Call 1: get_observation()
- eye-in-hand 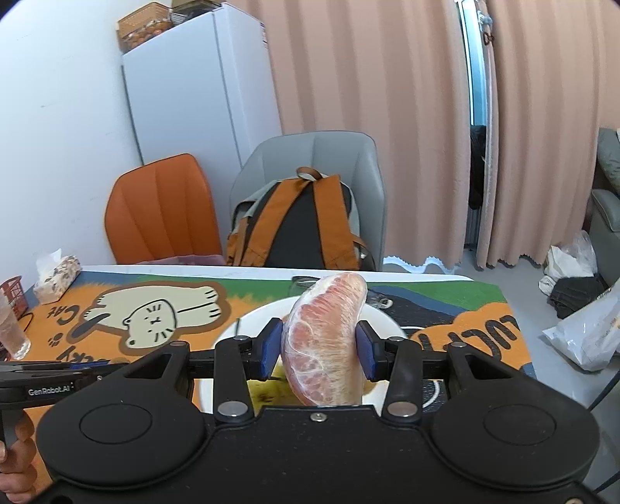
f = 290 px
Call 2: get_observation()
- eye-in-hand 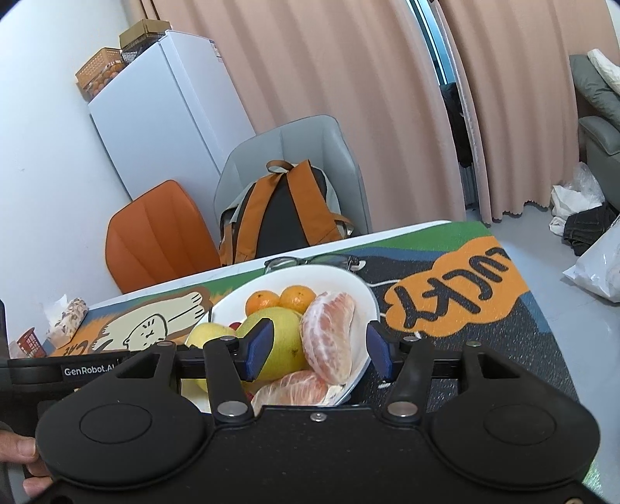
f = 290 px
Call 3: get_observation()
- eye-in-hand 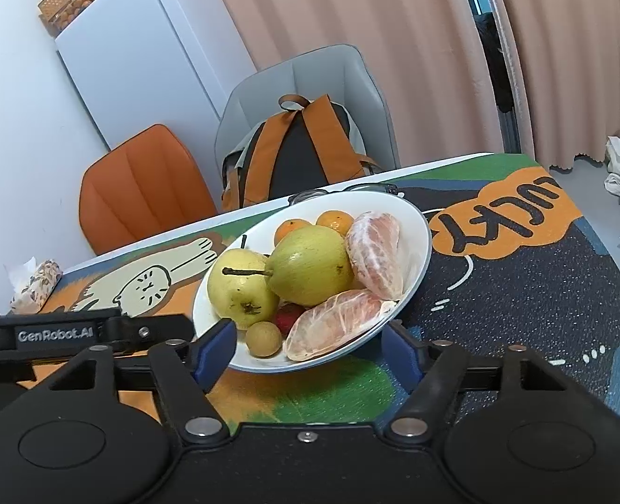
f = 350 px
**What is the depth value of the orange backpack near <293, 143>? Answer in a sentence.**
It's roughly 70.8cm from the lens.

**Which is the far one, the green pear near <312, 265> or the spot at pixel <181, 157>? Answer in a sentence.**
The spot at pixel <181, 157> is the more distant one.

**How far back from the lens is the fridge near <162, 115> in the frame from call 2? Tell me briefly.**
90.2cm.

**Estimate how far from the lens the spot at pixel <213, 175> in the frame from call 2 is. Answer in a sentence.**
Its depth is about 102.9cm.

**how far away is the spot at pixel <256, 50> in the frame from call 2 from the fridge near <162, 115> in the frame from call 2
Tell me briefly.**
Around 60.1cm, point to point.

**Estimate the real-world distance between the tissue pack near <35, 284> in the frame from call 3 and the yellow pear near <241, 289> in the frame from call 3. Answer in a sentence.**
That's roughly 62.9cm.

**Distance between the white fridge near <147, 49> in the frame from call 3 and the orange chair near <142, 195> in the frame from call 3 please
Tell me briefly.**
Somewhere around 50.1cm.

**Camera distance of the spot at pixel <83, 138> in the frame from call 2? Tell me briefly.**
Roughly 87.4cm.

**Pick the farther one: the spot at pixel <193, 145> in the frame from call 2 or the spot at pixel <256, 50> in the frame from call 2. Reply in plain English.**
Probably the spot at pixel <256, 50> in the frame from call 2.

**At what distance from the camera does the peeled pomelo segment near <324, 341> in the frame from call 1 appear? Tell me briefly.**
Around 12.3cm.

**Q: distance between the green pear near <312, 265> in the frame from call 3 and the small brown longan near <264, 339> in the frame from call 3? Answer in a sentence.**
They're about 6.4cm apart.

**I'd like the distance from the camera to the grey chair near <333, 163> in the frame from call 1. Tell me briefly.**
About 74.9cm from the camera.

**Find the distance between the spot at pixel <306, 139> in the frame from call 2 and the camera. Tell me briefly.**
Somewhere near 72.7cm.

